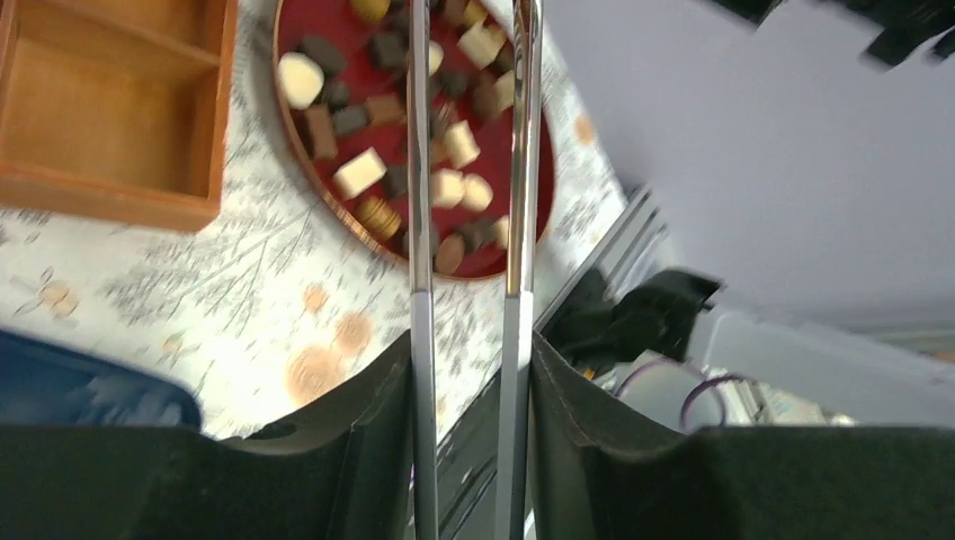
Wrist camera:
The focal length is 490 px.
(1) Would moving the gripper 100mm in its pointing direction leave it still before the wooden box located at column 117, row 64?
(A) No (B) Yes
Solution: B
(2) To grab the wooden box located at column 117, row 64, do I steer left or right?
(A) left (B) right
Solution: A
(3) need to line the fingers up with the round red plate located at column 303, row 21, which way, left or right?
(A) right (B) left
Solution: B
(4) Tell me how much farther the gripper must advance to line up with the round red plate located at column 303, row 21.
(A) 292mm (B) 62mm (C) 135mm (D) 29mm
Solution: A
